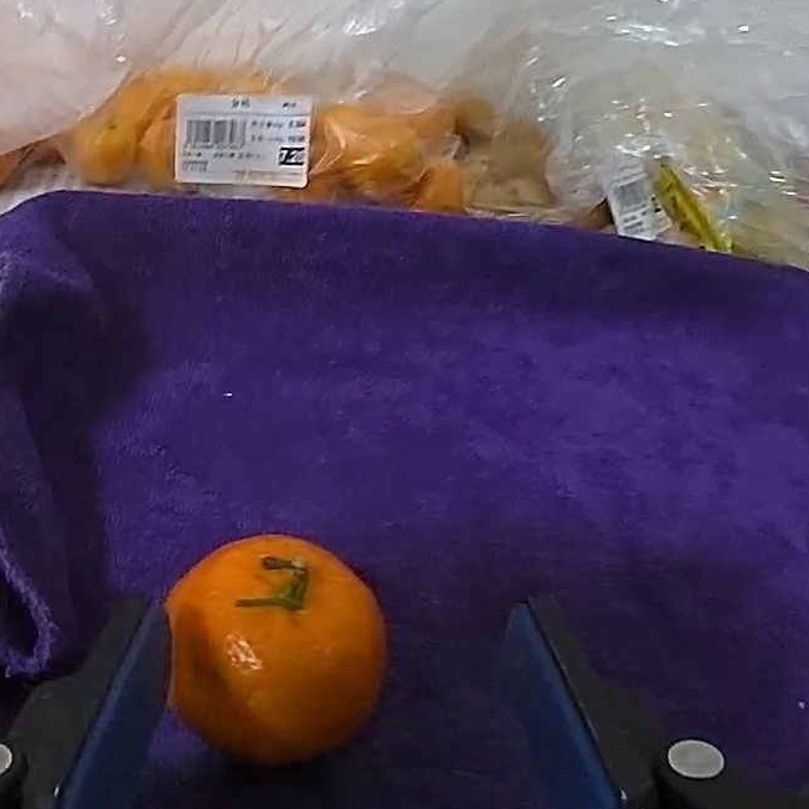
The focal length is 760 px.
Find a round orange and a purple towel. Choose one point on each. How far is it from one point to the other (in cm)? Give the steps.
Round orange: at (278, 634), depth: about 12.8 cm
Purple towel: at (706, 449), depth: about 23.8 cm
Difference in the image plane: about 13.8 cm
Depth difference = 23.8 - 12.8 = 11.0 cm
Straight-line distance = sqrt(difference in the image plane^2 + depth difference^2) = sqrt(13.8^2 + 11.0^2) = 17.6 cm
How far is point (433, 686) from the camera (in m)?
0.163
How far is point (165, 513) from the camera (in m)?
0.186
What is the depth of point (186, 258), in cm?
23.2
